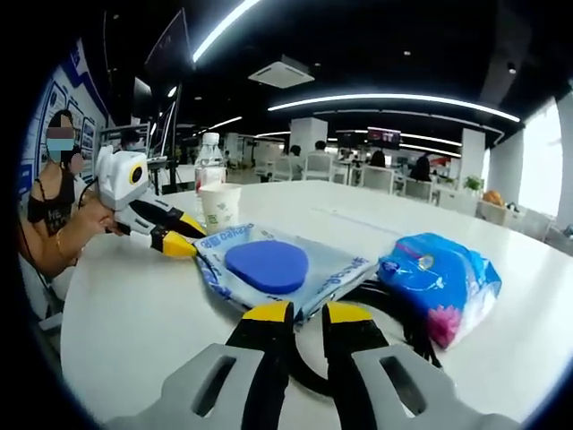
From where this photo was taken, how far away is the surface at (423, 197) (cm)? 229.1
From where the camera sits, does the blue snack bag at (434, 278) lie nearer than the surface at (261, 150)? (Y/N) Y
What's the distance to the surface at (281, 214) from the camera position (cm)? 45.7
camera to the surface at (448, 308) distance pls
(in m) 0.117
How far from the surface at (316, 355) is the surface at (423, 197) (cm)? 276.6
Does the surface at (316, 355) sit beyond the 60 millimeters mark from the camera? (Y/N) Y
